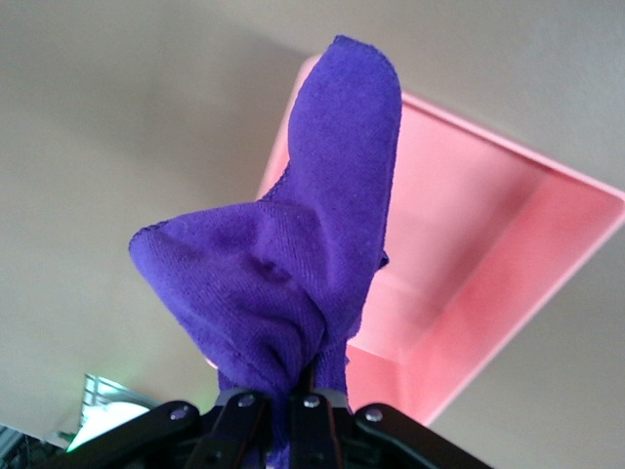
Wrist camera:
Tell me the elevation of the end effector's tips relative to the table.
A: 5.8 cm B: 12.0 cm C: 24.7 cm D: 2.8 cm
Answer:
C
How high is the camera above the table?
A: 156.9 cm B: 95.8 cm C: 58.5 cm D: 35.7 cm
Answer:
D
